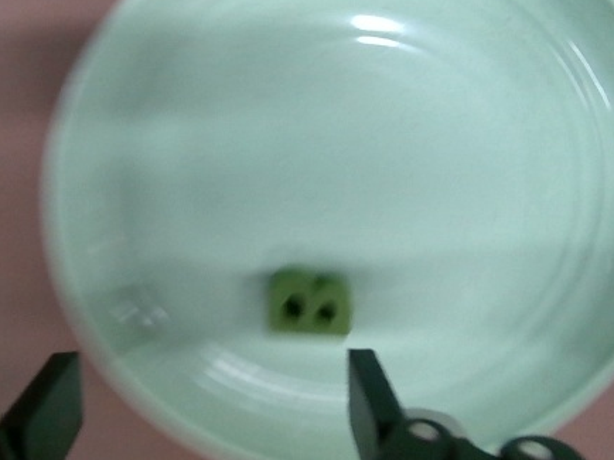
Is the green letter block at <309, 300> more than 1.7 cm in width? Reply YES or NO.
YES

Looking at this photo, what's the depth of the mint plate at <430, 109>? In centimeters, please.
18.1 cm

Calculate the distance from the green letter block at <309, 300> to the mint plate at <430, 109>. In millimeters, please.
79 mm

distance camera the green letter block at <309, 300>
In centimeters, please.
19.6 cm

